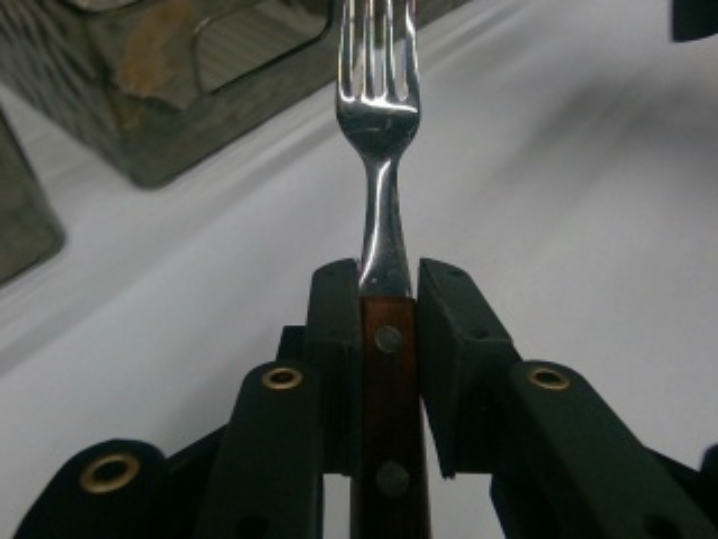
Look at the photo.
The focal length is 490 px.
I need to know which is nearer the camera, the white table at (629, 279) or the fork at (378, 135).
the fork
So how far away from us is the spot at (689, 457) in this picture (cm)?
about 17.2 centimeters
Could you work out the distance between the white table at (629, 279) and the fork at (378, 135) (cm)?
about 15.4 centimeters
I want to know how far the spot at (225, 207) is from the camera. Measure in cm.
about 20.9 centimeters
